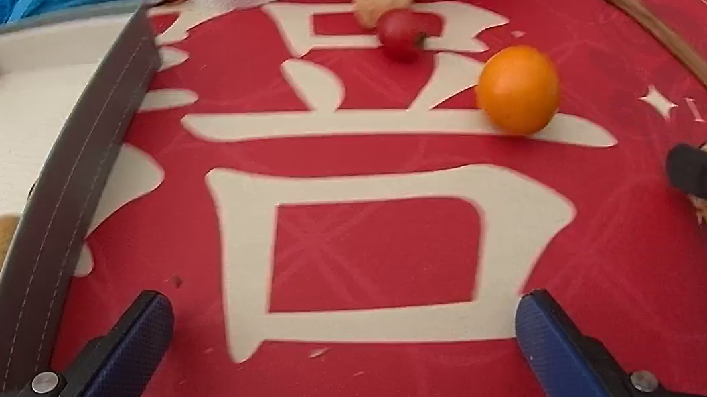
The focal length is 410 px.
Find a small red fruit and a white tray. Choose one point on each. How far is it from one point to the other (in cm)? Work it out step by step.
Small red fruit: at (399, 32), depth: about 16.7 cm
White tray: at (8, 134), depth: about 15.7 cm
Offset in the image plane: about 20.1 cm
Depth offset = 16.7 - 15.7 = 1.0 cm
Straight-line distance = sqrt(offset in the image plane^2 + depth offset^2) = sqrt(20.1^2 + 1.0^2) = 20.1 cm
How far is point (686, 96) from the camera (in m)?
0.176
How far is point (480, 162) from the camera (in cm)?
14.8
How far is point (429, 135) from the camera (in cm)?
15.5
